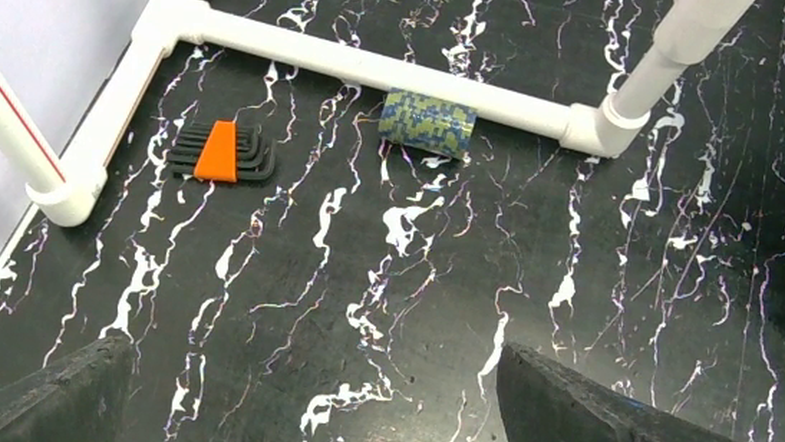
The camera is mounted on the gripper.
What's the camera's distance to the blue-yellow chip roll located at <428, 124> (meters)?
0.450 meters
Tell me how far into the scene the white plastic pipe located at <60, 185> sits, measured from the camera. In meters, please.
0.408 meters
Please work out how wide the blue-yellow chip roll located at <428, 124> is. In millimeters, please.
37 millimeters
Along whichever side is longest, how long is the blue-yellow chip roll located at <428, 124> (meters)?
0.065 meters
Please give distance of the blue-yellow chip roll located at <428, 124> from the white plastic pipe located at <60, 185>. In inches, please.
10.2 inches
